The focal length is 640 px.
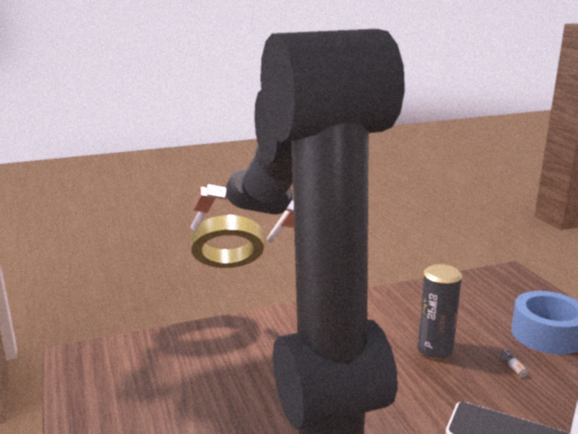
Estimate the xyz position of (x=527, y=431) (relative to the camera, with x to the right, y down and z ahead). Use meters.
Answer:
(0.294, 0.264, 0.785)

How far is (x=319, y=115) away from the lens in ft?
1.620

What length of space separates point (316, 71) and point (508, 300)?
0.755 m

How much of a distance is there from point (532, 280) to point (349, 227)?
74.6 centimetres

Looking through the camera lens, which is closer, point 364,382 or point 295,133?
point 295,133

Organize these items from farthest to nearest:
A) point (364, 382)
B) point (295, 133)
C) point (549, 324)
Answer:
1. point (549, 324)
2. point (364, 382)
3. point (295, 133)

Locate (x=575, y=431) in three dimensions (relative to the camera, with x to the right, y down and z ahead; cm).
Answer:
(12.6, 9.5, 28.1)

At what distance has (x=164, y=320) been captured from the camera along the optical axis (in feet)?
8.943

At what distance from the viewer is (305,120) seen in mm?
493

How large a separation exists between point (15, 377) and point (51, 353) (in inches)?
62.99

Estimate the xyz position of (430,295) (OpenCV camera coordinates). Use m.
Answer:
(0.200, 0.110, 0.902)

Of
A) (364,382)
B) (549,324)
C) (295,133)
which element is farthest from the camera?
(549,324)

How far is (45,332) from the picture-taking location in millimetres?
2644

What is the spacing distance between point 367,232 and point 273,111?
0.133 m

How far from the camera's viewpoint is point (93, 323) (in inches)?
106.59

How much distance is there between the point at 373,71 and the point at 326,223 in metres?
0.129

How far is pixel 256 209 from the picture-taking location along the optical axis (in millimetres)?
844

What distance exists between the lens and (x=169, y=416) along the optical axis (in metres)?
0.825

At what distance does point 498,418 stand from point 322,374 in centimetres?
35.5

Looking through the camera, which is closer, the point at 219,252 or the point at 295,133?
the point at 295,133

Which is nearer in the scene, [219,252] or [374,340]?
[374,340]

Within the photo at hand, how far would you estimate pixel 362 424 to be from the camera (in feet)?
2.036

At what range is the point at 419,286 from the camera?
1.145 m
